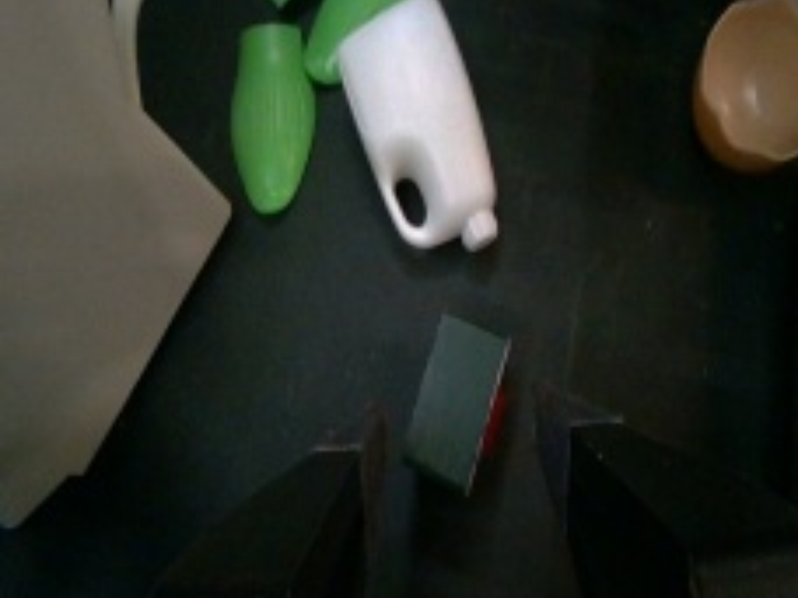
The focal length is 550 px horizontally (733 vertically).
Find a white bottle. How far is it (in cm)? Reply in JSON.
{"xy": [407, 92], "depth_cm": 18.7}
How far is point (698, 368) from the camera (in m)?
0.19
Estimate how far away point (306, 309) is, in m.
0.20
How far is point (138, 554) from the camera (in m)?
0.20
